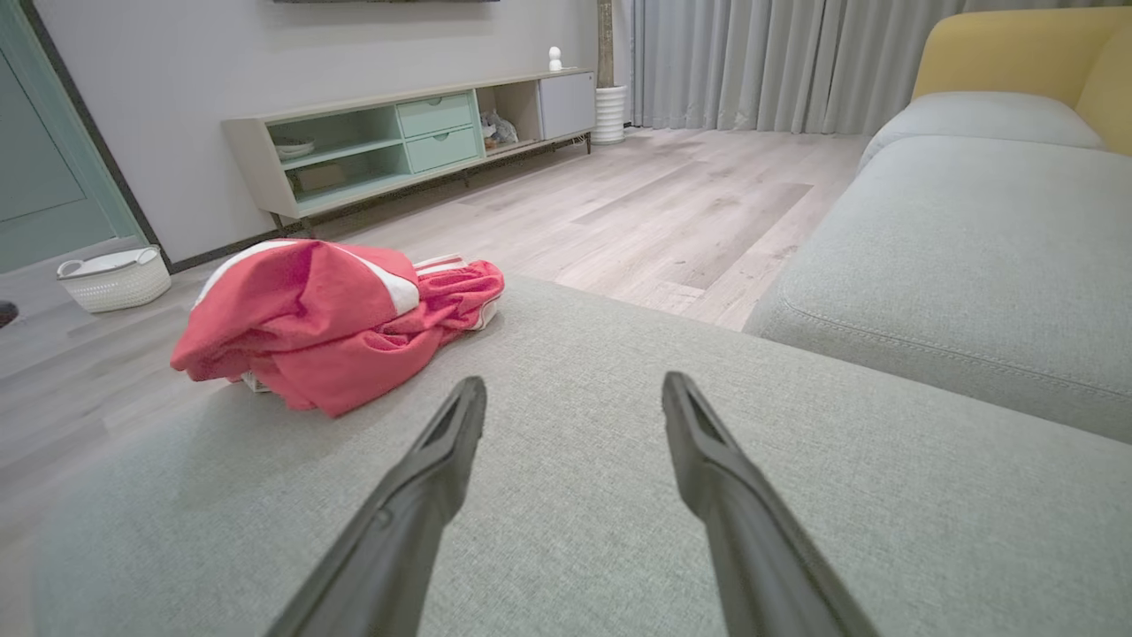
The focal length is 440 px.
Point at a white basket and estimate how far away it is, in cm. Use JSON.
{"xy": [116, 278], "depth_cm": 151.6}
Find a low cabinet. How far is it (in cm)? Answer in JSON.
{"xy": [416, 142], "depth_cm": 202.8}
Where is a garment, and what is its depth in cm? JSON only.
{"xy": [327, 318], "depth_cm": 29.9}
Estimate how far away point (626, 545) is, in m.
0.223
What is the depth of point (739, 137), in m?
3.125
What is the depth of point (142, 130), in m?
1.552
